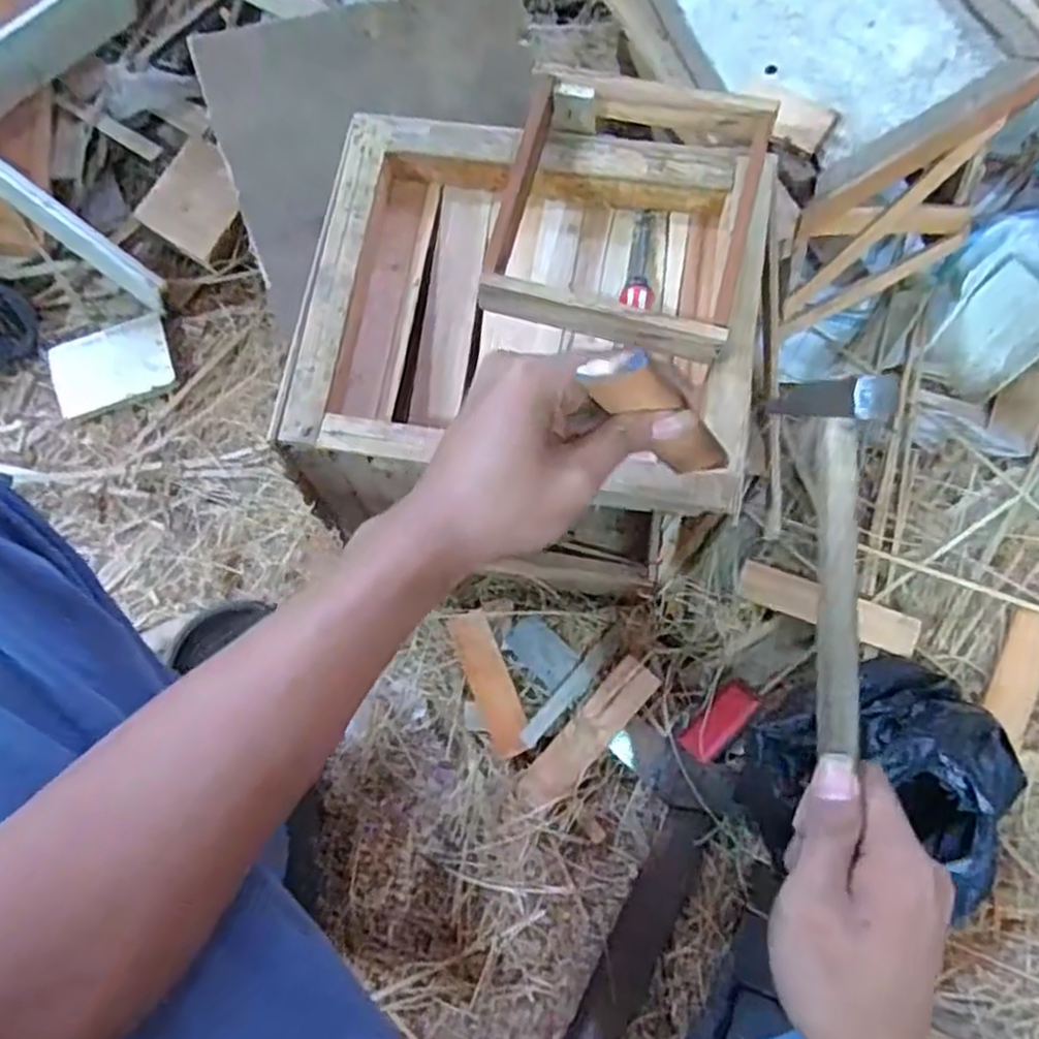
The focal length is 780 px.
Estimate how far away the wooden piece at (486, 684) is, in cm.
67.3
